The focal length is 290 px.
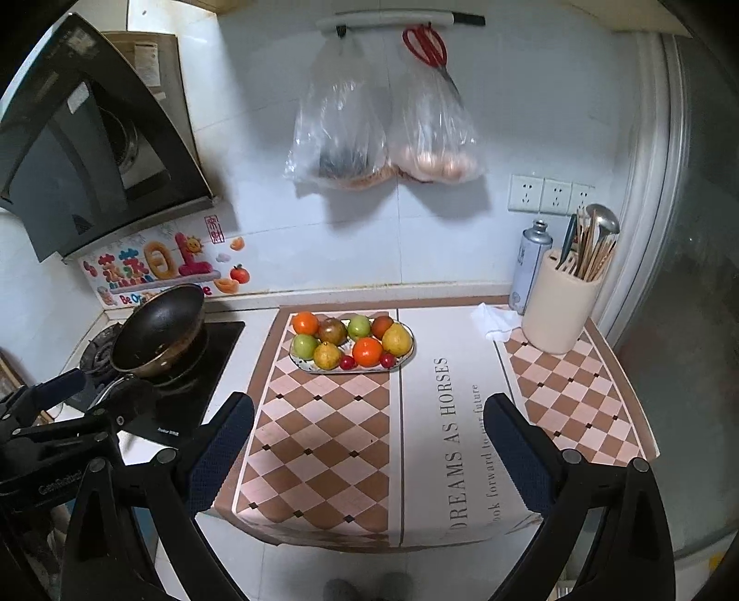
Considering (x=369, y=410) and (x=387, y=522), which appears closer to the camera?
(x=387, y=522)

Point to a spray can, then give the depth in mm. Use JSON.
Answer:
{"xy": [529, 268], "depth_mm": 597}

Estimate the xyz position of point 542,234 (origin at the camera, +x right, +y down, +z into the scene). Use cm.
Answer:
(40.4, -18.2, 55.3)

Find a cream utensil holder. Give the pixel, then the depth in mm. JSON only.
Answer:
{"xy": [561, 303], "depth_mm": 489}

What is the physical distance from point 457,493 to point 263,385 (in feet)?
1.467

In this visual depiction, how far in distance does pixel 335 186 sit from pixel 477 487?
618 millimetres

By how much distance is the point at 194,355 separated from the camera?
577mm

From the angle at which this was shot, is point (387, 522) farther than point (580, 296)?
No

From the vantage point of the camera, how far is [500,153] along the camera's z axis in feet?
1.660

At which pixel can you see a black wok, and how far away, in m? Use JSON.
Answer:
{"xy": [160, 328], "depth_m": 0.652}

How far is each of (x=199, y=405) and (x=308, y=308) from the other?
39.0 centimetres

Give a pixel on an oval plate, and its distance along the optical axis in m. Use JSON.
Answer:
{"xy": [390, 369], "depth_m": 0.571}

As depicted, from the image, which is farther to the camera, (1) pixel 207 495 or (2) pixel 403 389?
(2) pixel 403 389

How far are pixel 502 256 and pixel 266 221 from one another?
1.980 ft

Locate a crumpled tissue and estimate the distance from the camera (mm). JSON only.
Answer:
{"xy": [494, 321], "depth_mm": 656}

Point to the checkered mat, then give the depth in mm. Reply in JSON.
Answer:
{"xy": [324, 439], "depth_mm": 481}

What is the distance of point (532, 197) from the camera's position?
0.559 metres

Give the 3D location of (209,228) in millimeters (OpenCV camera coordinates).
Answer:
(-416, -225, 646)

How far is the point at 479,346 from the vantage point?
0.617 meters

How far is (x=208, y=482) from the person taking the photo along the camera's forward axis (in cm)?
7.1

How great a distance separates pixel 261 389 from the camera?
1.905ft

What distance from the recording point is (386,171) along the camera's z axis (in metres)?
0.520

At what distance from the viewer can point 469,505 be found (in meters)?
0.356
